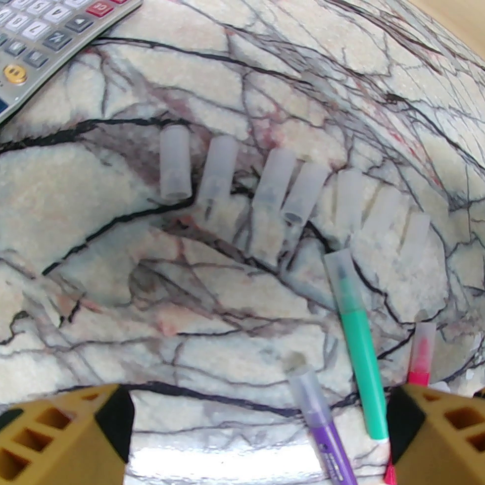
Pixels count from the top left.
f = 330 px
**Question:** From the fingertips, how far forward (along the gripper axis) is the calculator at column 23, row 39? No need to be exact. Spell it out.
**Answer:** eleven centimetres

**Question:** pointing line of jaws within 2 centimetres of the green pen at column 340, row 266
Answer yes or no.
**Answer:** no

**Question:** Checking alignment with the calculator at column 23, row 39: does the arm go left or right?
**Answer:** left

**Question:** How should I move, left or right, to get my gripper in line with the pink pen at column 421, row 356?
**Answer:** right

